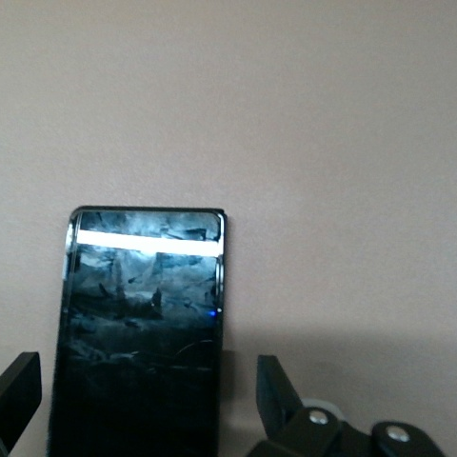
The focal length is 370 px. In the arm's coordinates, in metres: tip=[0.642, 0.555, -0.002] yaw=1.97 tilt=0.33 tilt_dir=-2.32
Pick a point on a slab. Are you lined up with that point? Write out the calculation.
Slab: at (141, 325)
Going straight down, the gripper lands at: (152, 364)
Offset right in the image ≈ -0.004 m
Offset up in the image ≈ 0.018 m
Image right, in the arm's axes = (cos(yaw), sin(yaw)) = (cos(1.97), sin(1.97)) = (-0.389, 0.921)
Image up, in the arm's axes = (-sin(yaw), cos(yaw)) = (-0.921, -0.389)
Move = offset right · image right + offset up · image up = -0.004 · (-0.389, 0.921) + 0.018 · (-0.921, -0.389) = (-0.015, -0.011) m
Goal = tip + move = (0.642, 0.555) + (-0.015, -0.011) = (0.627, 0.544) m
Distance to move = √((-0.015)² + (-0.011)²) = 0.019 m
Lined up (within 0.02 m)? 0.019 < 0.02, so yes
